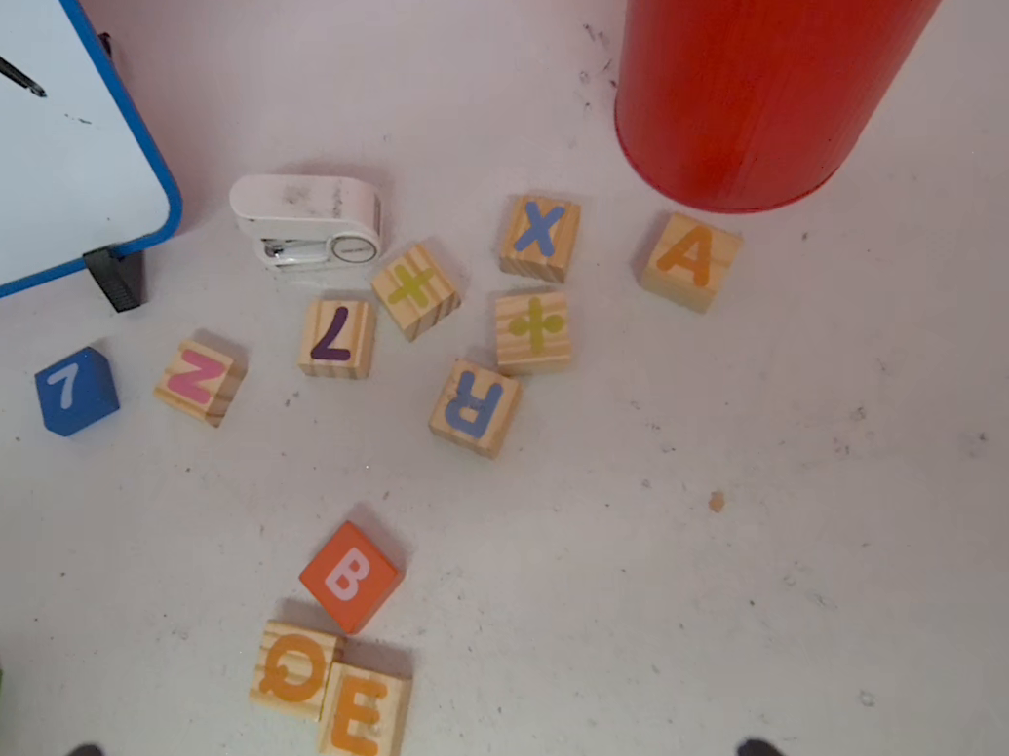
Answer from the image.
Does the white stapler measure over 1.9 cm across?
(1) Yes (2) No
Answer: 1
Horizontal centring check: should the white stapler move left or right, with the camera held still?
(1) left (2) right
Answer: 2
